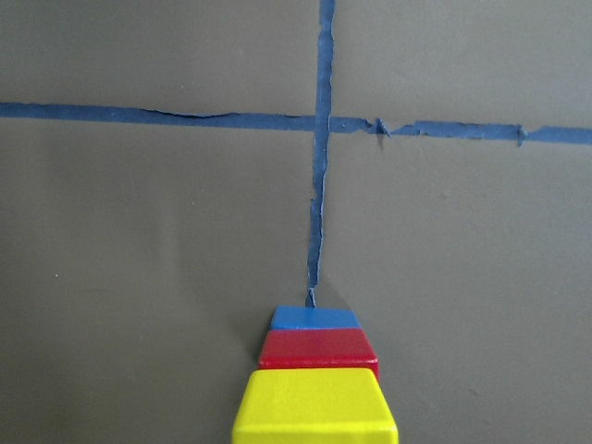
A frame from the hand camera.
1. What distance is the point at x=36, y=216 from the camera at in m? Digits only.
0.280
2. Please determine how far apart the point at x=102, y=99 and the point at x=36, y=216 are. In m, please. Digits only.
0.088
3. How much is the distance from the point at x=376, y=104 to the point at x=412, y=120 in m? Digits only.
0.025
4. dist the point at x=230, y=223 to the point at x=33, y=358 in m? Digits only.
0.157
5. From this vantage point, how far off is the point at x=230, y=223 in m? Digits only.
0.277
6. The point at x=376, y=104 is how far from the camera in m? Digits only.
0.274
